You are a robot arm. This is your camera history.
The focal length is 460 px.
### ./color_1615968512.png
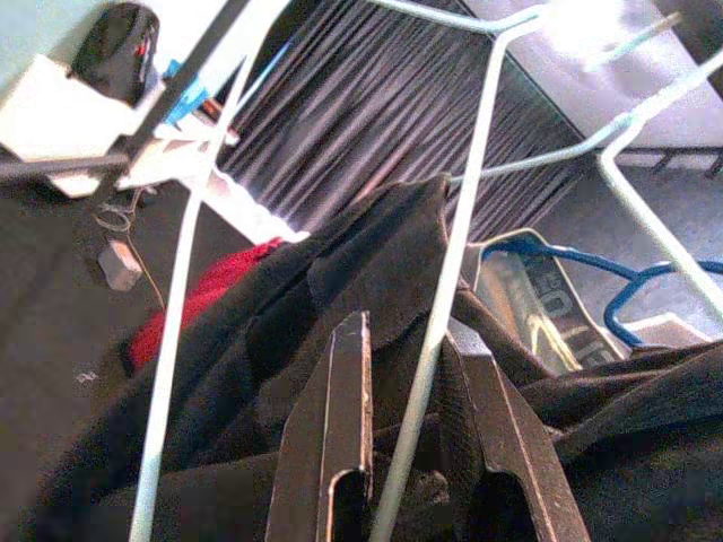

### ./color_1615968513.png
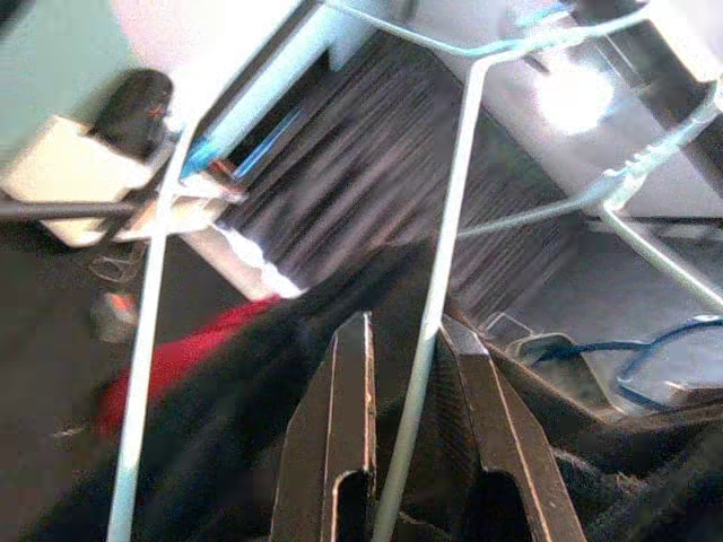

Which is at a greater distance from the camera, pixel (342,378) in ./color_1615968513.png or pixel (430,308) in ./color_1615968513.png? Looks like pixel (430,308) in ./color_1615968513.png.
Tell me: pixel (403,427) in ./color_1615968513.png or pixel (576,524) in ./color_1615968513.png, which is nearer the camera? Pixel (576,524) in ./color_1615968513.png sits closer.
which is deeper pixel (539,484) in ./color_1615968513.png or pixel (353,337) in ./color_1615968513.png Pixel (353,337) in ./color_1615968513.png is further away.
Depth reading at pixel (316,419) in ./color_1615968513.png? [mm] Roughly 73 mm from the viewpoint.
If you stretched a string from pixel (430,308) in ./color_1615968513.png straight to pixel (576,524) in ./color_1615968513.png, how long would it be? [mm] approx 49 mm
